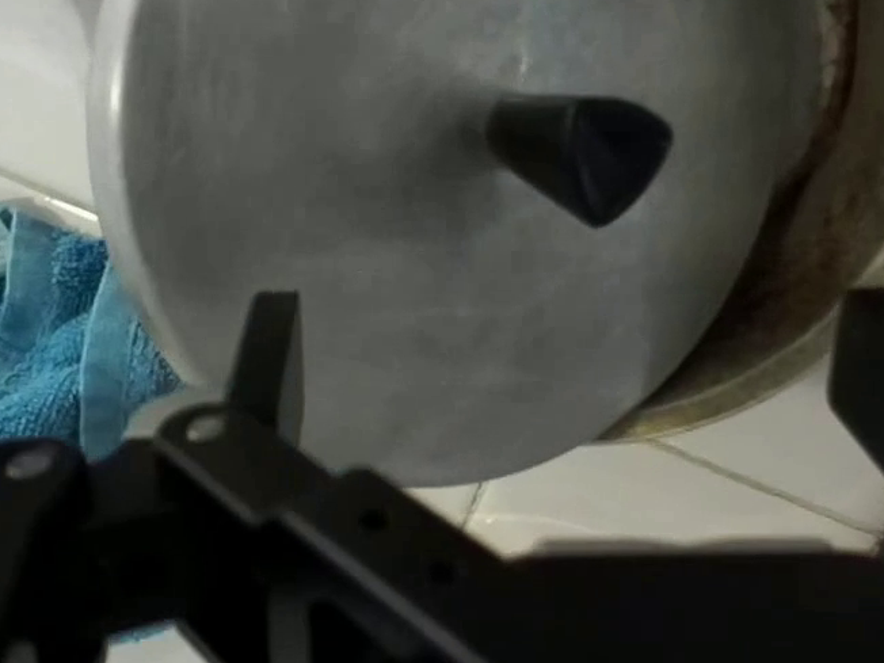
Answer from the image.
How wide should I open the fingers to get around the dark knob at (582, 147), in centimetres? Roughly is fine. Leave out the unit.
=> 2
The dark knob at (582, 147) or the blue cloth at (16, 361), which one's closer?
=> dark knob
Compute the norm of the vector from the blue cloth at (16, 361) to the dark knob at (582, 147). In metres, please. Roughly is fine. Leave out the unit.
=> 0.21
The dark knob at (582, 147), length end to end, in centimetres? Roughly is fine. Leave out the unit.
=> 3
